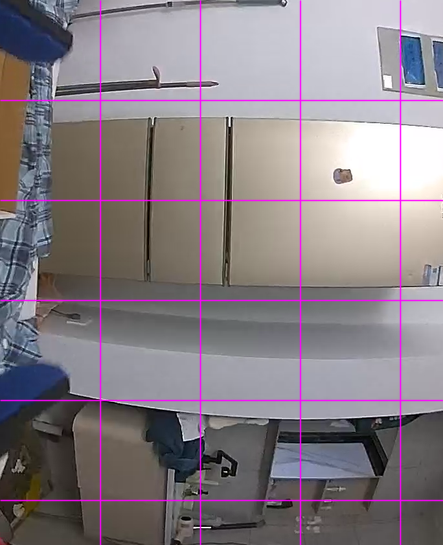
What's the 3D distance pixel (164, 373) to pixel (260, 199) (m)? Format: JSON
{"value_m": 0.68}
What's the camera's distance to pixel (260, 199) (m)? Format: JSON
{"value_m": 1.19}
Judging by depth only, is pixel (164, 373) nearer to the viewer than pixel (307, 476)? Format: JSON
{"value": true}
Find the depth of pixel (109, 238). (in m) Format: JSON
{"value_m": 1.24}
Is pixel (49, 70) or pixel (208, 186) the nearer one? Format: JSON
{"value": "pixel (49, 70)"}
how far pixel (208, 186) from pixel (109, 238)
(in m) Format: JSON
{"value_m": 0.36}
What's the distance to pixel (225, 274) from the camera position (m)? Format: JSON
{"value_m": 1.23}
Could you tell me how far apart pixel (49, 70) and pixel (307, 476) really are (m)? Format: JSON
{"value_m": 2.05}
